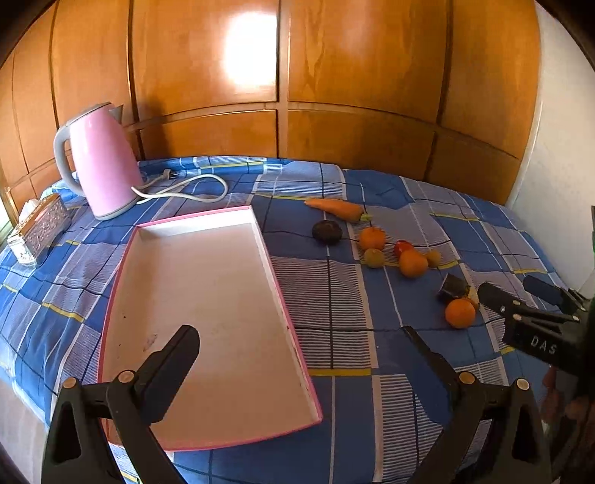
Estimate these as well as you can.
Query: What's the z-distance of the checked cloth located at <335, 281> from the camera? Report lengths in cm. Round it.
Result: 27 cm from the camera.
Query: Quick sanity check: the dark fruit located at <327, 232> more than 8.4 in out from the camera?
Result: yes
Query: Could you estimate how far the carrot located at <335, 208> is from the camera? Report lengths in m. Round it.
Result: Estimated at 0.38 m.
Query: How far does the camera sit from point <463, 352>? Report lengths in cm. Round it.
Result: The depth is 19 cm.
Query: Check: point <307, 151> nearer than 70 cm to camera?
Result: yes
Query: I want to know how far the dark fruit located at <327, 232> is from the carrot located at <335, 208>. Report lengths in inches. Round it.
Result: It's about 3 in.
